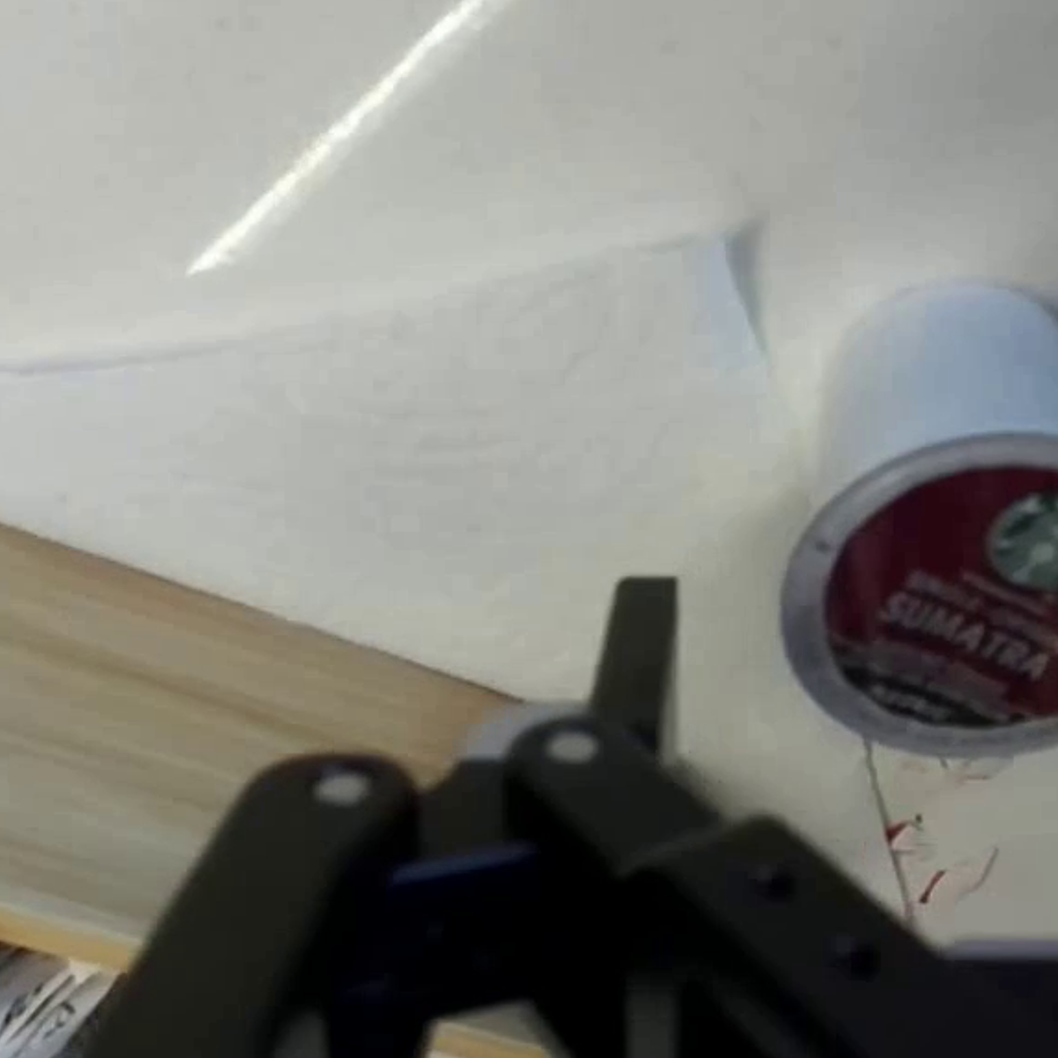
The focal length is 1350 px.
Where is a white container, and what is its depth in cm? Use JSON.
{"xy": [992, 573], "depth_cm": 15.1}
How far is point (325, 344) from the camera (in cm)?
18.8
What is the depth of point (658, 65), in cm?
16.3
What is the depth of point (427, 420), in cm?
19.6
